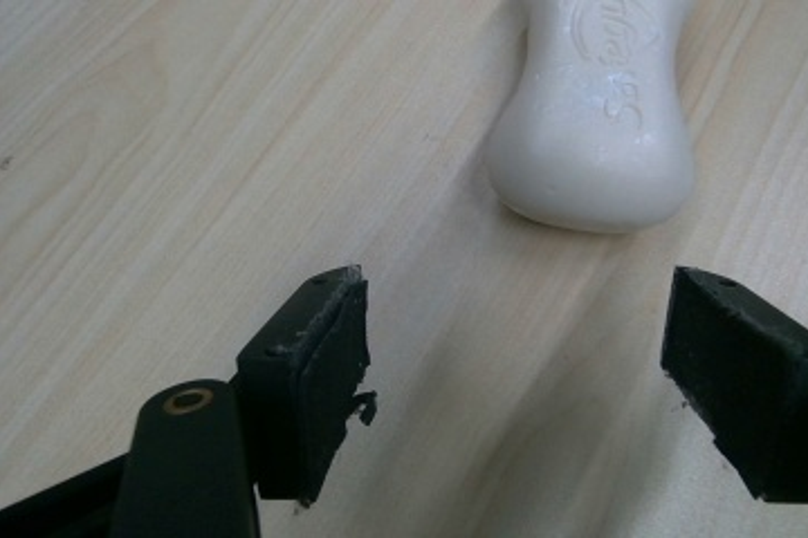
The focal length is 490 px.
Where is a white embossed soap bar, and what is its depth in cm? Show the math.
Pixel: (591, 162)
Edge pixels: (501, 116), (681, 116)
Span in pixels = 681 − 501 = 180 px
Actual span ≈ 4.4 cm
Depth = focal length × actual span ÷ span in pixels = 490 × 4.4 ÷ 180 = 12.0 cm
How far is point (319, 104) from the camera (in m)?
0.156
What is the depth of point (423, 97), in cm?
15.5
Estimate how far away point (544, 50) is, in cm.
12.3
